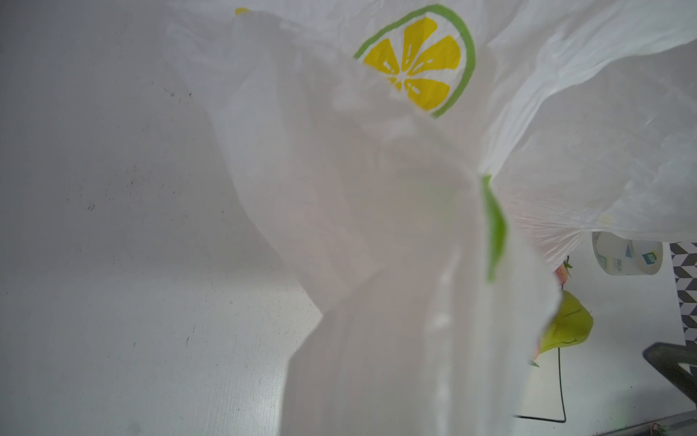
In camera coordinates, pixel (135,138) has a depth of 23.2 centimetres.
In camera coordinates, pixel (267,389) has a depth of 23.6 centimetres.
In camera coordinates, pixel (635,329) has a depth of 44.7 centimetres.
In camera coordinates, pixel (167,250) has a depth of 22.6 centimetres.
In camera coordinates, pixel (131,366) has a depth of 20.5 centimetres.
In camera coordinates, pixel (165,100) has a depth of 24.6 centimetres.
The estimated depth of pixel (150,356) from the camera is 21.0 centimetres.
